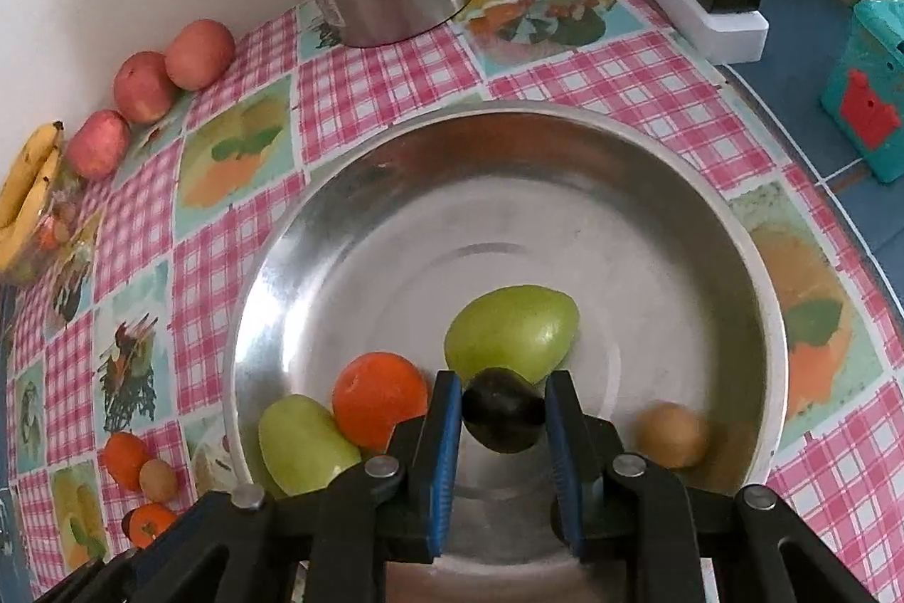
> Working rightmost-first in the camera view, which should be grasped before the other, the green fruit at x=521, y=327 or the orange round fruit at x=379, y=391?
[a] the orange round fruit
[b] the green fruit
[b] the green fruit
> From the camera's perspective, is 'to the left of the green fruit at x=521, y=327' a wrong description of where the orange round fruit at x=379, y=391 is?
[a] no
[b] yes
[a] no
